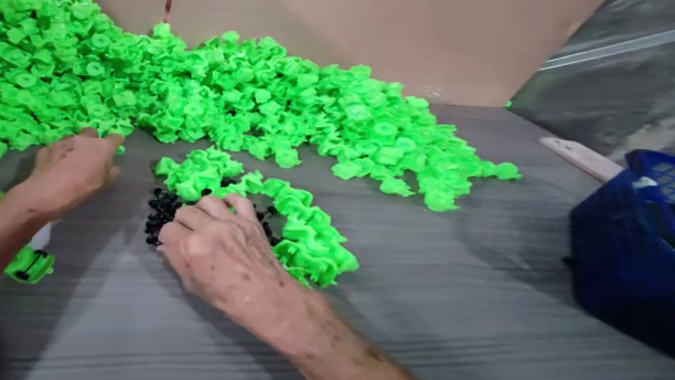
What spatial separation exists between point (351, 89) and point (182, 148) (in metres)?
0.29

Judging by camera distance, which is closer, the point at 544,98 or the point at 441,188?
the point at 441,188

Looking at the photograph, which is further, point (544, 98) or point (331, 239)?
point (544, 98)

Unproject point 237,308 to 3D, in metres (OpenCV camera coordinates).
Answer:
(-0.069, 0.110, 0.277)

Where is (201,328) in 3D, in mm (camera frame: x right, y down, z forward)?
(-108, 150, 315)

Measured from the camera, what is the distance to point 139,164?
40.4cm

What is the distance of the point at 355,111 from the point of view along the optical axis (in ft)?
1.87

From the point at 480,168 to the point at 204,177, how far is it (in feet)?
1.49

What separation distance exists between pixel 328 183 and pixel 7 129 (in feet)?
1.43

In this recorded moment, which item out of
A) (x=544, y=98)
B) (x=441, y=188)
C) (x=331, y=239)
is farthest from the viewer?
(x=544, y=98)

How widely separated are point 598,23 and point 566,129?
0.29 meters

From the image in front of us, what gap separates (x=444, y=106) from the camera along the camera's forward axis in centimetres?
87.6

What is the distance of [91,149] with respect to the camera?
281 millimetres

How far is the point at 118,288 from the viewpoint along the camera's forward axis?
299mm

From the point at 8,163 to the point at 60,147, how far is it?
4.82 inches

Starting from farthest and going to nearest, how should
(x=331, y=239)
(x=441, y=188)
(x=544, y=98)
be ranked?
(x=544, y=98) > (x=441, y=188) > (x=331, y=239)

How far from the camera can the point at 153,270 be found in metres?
0.32

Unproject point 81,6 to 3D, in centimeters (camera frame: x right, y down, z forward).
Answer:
(-31.9, -32.1, 33.9)

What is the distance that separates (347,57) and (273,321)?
674 millimetres

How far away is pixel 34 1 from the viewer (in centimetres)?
28.7

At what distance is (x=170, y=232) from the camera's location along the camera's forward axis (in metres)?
0.29

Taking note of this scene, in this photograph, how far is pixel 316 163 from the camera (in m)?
0.56
